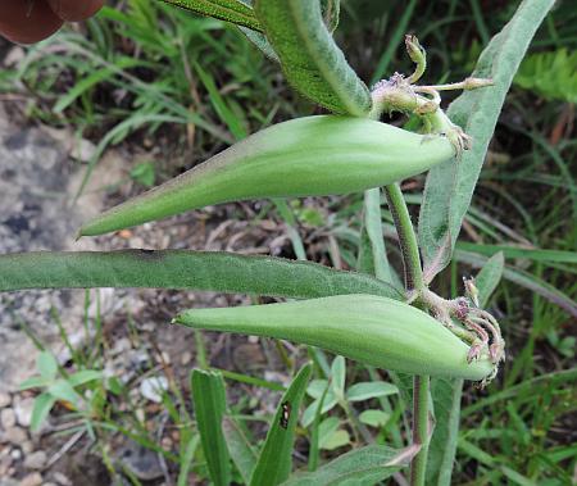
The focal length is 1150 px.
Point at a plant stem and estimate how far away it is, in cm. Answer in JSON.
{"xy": [405, 237], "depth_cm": 31.0}
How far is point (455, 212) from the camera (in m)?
0.338
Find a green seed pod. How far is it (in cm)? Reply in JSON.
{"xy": [287, 167], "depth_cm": 26.7}
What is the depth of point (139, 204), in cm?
27.3
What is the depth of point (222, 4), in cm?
28.1
